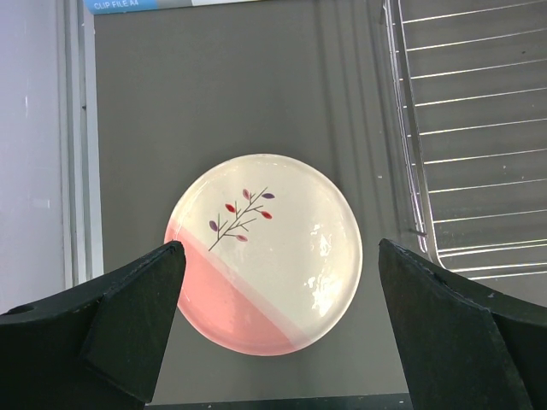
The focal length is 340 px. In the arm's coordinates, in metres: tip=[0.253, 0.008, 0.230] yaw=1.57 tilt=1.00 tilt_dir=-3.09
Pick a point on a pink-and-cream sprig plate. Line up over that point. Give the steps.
Pink-and-cream sprig plate: pixel (266, 251)
Going straight down, the gripper lands at: (296, 248)
Offset right in the picture ≈ -0.032 m
Offset up in the picture ≈ -0.003 m
Picture right, in the arm's axes = (cos(yaw), sin(yaw)) = (cos(1.57), sin(1.57)) = (0.001, 1.000)
Picture up, in the arm's axes = (-sin(yaw), cos(yaw)) = (-1.000, 0.001)
Move = offset right × picture right + offset up × picture up = -0.032 × (0.001, 1.000) + (-0.003) × (-1.000, 0.001) = (0.003, -0.032) m
Target = tip + move = (0.253, 0.008) + (0.003, -0.032) = (0.256, -0.024) m
Length of the move = √(0.003² + (-0.032)²) = 0.032 m
Lined up before moving (within 0.02 m)? 0.032 ≥ 0.02, so no
